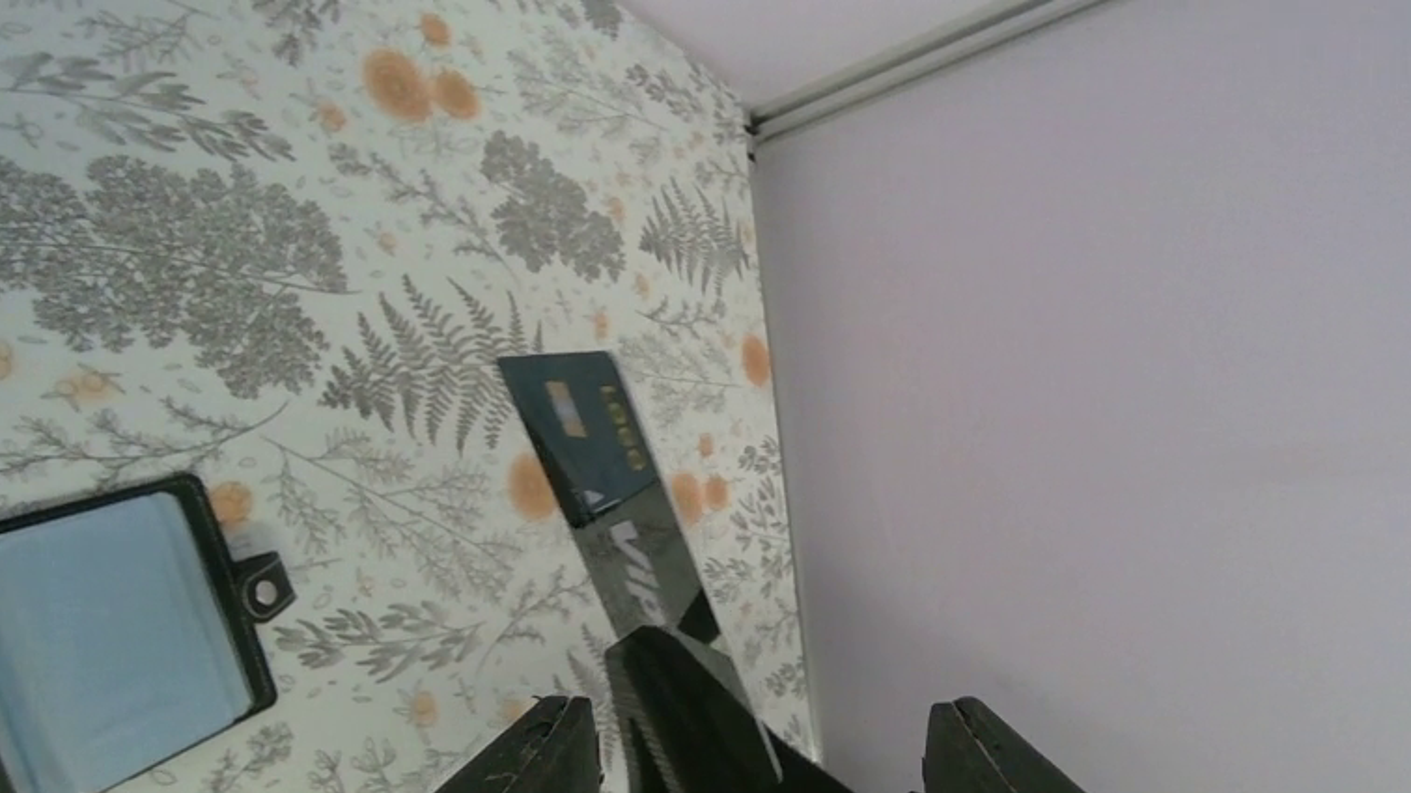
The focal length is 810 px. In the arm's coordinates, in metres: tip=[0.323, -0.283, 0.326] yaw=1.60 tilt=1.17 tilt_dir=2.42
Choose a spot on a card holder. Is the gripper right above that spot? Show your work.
Card holder: at (111, 611)
Where the gripper would land: left of the image
Offset right in the image ≈ 0.034 m
Offset up in the image ≈ 0.037 m
Image right, in the arm's axes = (cos(yaw), sin(yaw)) = (cos(1.60), sin(1.60)) = (-0.029, 1.000)
Image up, in the arm's axes = (-sin(yaw), cos(yaw)) = (-1.000, -0.029)
Move = offset right × image right + offset up × image up = 0.034 × (-0.029, 1.000) + 0.037 × (-1.000, -0.029) = (-0.038, 0.033) m
Goal = tip + move = (0.323, -0.283) + (-0.038, 0.033) = (0.285, -0.250) m
Length of the move = √((-0.038)² + 0.033²) = 0.050 m
Lined up (within 0.02 m)? 0.050 ≥ 0.02, so no
